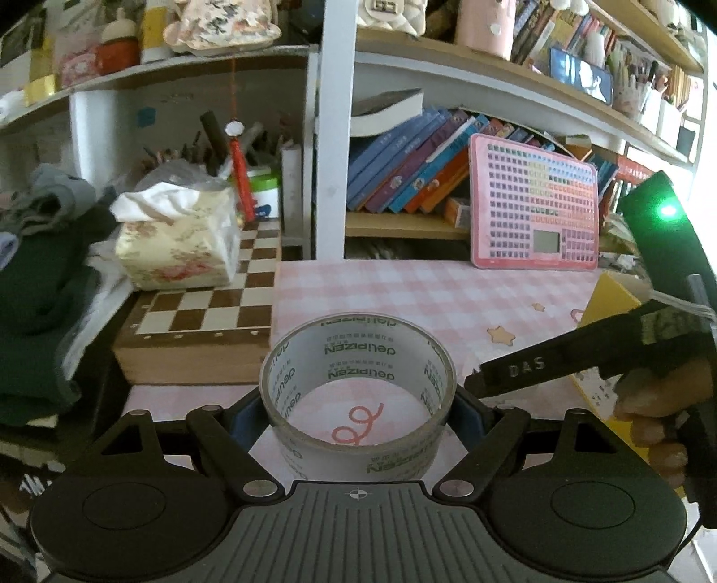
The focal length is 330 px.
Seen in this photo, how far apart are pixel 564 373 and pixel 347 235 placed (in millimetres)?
398

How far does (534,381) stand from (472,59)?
0.45 meters

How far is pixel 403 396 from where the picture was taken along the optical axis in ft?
0.92

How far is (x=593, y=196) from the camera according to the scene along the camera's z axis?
52.6 centimetres

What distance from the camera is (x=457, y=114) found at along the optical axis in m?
0.47

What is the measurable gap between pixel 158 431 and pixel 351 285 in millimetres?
353

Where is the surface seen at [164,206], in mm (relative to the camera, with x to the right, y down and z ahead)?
(-190, -99, 273)

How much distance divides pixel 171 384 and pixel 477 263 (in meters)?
0.44

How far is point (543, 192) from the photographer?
0.50 metres

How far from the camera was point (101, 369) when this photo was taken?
234 mm

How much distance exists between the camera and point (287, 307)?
1.233 ft

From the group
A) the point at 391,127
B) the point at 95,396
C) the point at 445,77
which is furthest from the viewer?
the point at 445,77

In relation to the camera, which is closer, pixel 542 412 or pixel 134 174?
pixel 542 412

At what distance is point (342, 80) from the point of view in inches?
13.36

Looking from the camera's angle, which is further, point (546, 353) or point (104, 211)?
point (104, 211)

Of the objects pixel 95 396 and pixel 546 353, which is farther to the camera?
pixel 95 396

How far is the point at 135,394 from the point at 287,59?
1.811 feet

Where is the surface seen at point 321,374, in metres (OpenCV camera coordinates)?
(-0.019, 0.032, 0.161)

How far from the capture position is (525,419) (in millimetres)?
86

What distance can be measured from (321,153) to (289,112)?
0.28m

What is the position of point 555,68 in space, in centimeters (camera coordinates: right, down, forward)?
(33.2, -41.1, 38.8)

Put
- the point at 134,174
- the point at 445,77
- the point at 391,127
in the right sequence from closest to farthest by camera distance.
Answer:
the point at 391,127 < the point at 134,174 < the point at 445,77

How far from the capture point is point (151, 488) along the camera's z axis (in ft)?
0.17
